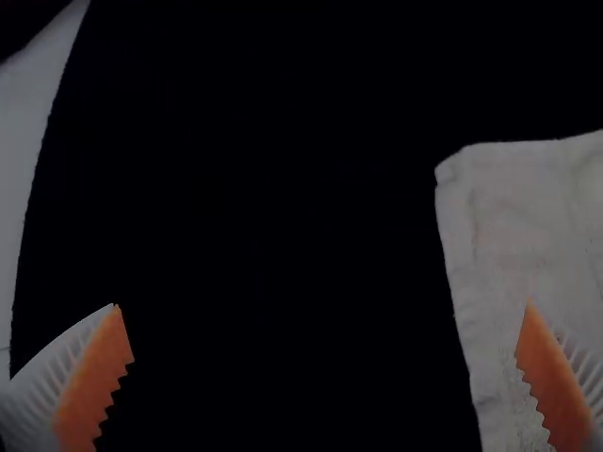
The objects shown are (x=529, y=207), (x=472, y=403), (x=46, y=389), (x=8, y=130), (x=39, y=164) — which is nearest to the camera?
(x=46, y=389)

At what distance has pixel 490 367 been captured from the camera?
0.237m

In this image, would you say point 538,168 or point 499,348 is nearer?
point 499,348

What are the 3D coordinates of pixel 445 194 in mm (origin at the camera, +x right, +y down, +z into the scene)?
(67, -23, 292)

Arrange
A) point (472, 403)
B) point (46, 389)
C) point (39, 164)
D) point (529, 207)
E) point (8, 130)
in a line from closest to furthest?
1. point (46, 389)
2. point (472, 403)
3. point (529, 207)
4. point (39, 164)
5. point (8, 130)

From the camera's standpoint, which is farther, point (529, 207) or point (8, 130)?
point (8, 130)

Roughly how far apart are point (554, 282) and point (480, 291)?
0.139ft

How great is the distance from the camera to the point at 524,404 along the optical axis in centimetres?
22.0

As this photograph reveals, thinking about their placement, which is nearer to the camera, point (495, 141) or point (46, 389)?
point (46, 389)

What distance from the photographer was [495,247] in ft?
0.881

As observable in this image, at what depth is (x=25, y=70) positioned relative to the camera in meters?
0.526

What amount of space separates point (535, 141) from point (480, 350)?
139mm

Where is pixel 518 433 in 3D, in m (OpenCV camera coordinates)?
(0.090, 0.094, 0.215)

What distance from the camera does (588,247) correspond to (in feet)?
0.842

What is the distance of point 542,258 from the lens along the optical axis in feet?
0.852

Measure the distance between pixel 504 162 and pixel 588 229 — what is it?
6.7cm

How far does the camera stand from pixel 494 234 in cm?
27.2

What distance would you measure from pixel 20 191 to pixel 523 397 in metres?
0.440

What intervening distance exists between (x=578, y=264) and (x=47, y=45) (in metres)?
0.640

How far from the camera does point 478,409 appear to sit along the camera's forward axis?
0.229 m

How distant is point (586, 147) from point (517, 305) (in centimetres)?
11.9

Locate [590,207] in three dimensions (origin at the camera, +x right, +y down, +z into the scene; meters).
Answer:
(0.152, -0.016, 0.267)

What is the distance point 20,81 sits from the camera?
1.689 ft
